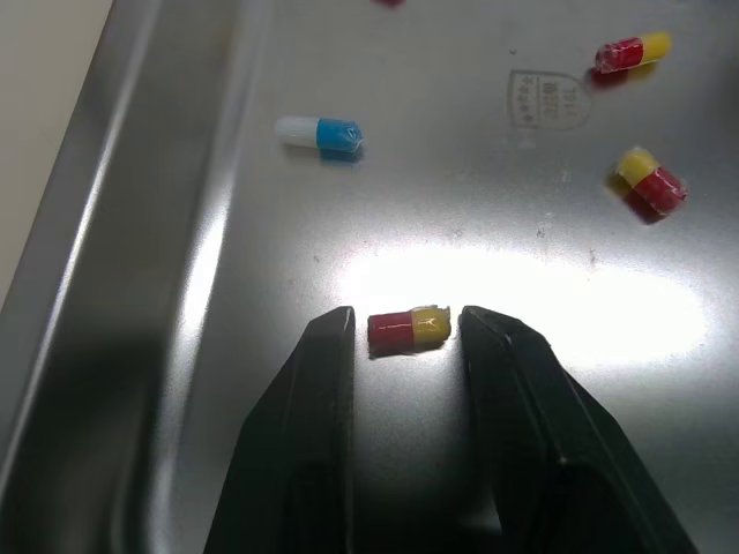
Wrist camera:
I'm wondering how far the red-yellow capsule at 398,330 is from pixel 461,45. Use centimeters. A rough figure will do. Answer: About 9 centimeters, straight-line.
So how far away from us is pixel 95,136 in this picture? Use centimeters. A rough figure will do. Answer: 10 centimeters or so.
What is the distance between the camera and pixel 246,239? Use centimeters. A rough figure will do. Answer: Estimated at 11 centimeters.
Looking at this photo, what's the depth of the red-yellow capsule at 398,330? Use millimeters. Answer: I'd say 101 millimeters.
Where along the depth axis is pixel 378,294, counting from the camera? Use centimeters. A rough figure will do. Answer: Close to 11 centimeters.
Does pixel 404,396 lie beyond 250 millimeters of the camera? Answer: No
